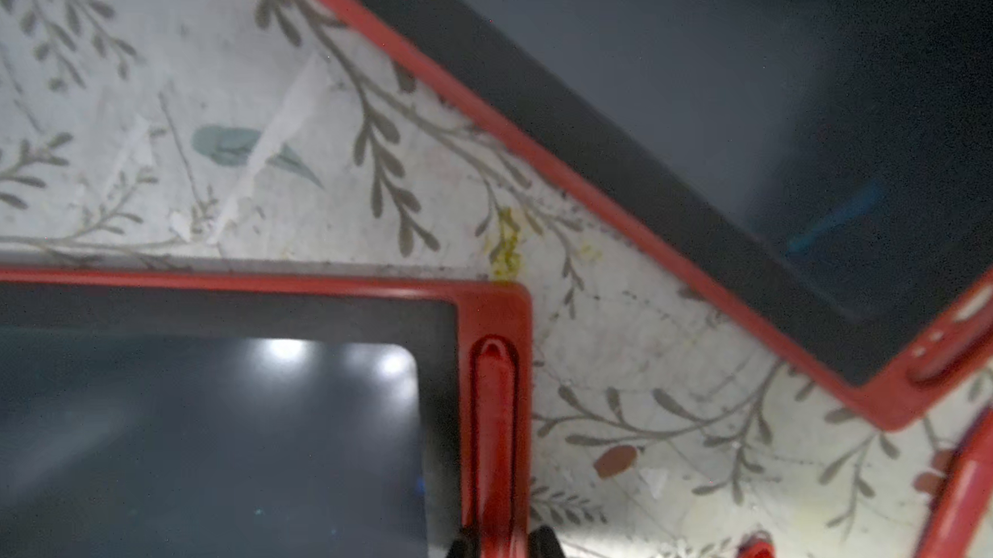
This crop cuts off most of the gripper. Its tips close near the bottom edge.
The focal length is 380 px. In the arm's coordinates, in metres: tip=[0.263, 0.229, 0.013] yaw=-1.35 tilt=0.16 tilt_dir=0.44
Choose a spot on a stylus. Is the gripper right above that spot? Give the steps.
Stylus: pixel (497, 445)
Where the gripper would land: (512, 548)
Gap right in the image ≈ -0.003 m
Gap up in the image ≈ 0.028 m
Image right, in the arm's axes = (cos(yaw), sin(yaw)) = (cos(-1.35), sin(-1.35)) = (0.219, -0.976)
Image up, in the arm's axes = (-sin(yaw), cos(yaw)) = (0.976, 0.219)
Move = gap right * image right + gap up * image up = -0.003 * (0.219, -0.976) + 0.028 * (0.976, 0.219) = (0.027, 0.009) m
Goal = tip + move = (0.263, 0.229) + (0.027, 0.009) = (0.290, 0.238) m
Length of the move = sqrt(0.027^2 + 0.009^2) = 0.028 m
Lined up (within 0.02 m)? 0.028 >= 0.02, so no
